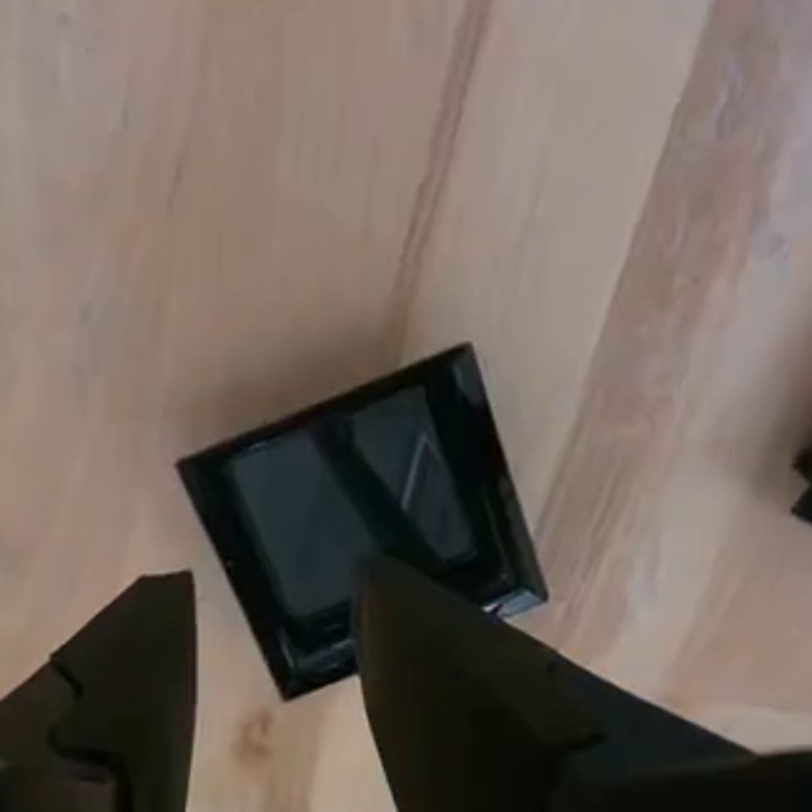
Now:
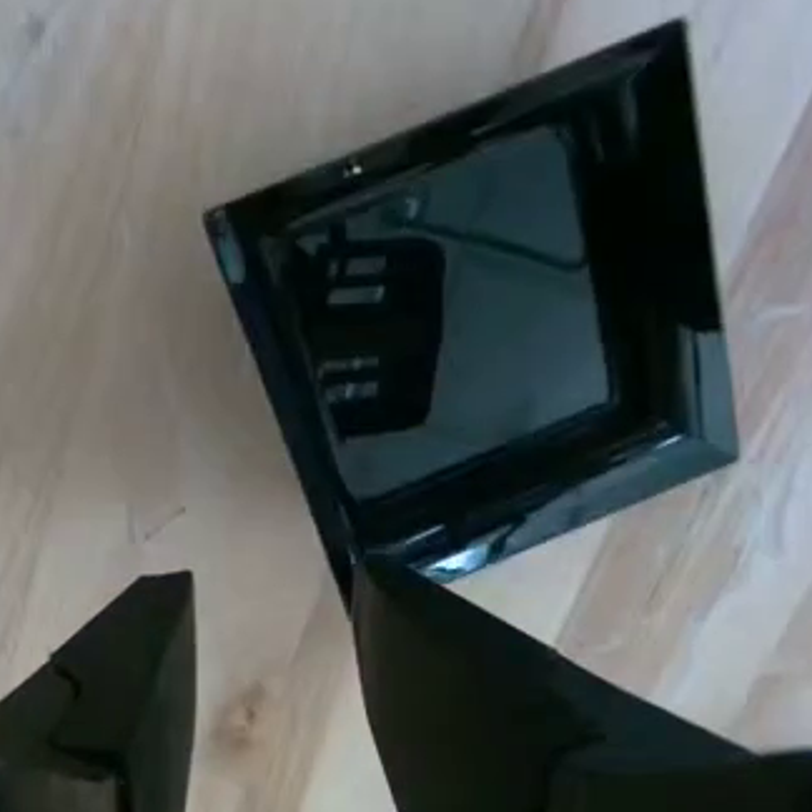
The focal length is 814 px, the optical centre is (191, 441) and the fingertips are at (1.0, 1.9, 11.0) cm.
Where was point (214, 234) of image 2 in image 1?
[183, 475]
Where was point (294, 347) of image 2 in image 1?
[246, 536]
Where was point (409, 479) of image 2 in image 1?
[327, 605]
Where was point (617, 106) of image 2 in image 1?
[452, 374]
